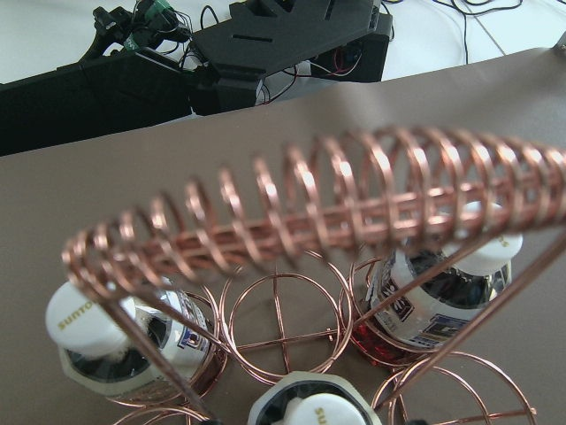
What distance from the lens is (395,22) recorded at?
74.9cm

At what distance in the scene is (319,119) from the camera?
489 millimetres

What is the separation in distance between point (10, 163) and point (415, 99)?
0.476 metres

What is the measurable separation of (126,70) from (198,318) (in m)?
0.359

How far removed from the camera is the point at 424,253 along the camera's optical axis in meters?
0.215

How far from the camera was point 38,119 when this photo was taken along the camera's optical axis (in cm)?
48.6

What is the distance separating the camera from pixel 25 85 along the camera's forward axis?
0.449 m

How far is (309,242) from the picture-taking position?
10.6 cm

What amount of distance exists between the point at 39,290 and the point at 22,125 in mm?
216

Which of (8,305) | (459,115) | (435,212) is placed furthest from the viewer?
(459,115)

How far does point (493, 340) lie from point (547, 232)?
13.8 centimetres

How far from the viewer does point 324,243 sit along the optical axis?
0.105 m

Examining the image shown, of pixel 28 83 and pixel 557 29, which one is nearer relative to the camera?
pixel 28 83

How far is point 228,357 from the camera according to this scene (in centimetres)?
35.8

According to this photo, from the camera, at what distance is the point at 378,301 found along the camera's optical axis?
25.6 cm

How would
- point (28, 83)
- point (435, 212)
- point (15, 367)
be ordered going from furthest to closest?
point (28, 83) → point (15, 367) → point (435, 212)

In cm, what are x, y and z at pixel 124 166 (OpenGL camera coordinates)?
(-17.5, 5.3, -45.4)

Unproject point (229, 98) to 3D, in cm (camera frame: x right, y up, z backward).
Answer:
(-6.5, 14.1, -50.0)

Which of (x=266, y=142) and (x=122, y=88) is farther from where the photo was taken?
(x=122, y=88)

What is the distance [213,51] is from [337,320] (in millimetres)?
358

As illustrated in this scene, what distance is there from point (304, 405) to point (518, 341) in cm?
30.6

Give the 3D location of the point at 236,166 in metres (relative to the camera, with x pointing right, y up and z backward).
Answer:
(-0.052, 0.053, -0.455)

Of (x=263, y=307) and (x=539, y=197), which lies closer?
(x=539, y=197)
